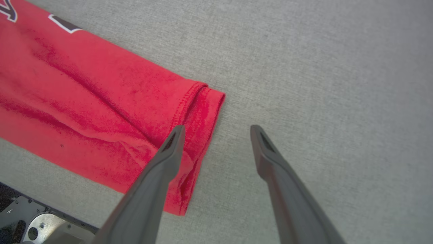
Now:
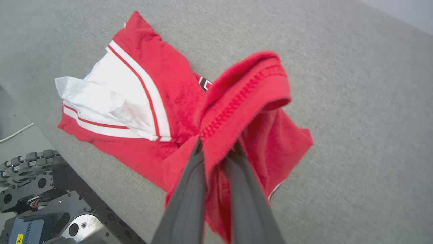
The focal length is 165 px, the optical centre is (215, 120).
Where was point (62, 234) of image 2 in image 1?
[23, 240]
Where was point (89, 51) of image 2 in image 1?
out of view
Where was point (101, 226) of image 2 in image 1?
[61, 221]
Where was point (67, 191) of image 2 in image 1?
[13, 199]
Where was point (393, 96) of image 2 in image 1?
out of view
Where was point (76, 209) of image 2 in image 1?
[30, 213]
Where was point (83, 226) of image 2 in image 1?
[41, 227]
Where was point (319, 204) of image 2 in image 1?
[232, 116]
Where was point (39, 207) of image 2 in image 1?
out of view
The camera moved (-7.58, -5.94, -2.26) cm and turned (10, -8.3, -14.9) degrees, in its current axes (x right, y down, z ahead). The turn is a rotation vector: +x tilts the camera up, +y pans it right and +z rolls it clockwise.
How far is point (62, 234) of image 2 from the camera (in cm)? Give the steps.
In image 1: (23, 240)
Lens distortion: too large to triangulate
Depth by eye ≈ 37.9 cm
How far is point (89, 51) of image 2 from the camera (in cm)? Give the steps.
In image 1: out of view, so can't triangulate
Depth by eye ≈ 25.3 cm
